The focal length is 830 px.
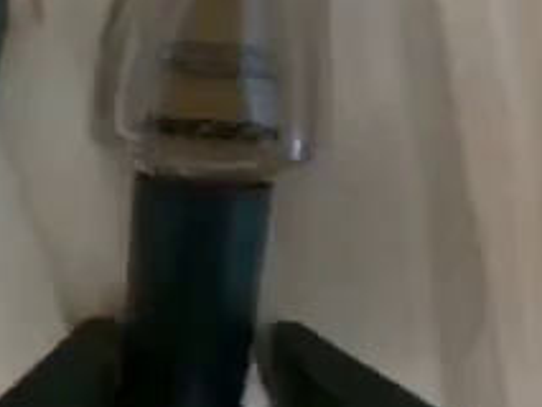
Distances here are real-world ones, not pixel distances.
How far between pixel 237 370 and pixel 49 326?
28 mm

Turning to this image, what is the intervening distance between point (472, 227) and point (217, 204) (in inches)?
1.58

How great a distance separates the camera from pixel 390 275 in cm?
11.6

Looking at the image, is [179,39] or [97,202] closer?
[179,39]

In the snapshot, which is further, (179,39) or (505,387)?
(505,387)

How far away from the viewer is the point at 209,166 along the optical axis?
89 mm

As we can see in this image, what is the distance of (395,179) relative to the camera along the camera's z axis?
113 mm

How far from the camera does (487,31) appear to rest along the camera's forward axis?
11.0 cm

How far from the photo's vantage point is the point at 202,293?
0.094 m

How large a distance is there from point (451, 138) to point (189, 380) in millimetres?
46

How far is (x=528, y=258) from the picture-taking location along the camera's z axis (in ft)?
0.386

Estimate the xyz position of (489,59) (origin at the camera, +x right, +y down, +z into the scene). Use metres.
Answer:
(0.027, -0.018, 0.111)

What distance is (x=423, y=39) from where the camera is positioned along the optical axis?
4.29 inches

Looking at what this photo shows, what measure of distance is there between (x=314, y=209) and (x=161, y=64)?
0.034 metres

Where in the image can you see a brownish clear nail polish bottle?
(209, 34)

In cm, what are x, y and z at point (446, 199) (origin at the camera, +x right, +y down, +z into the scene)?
(2.2, 0.0, 11.4)

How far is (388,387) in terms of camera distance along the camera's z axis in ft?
0.284
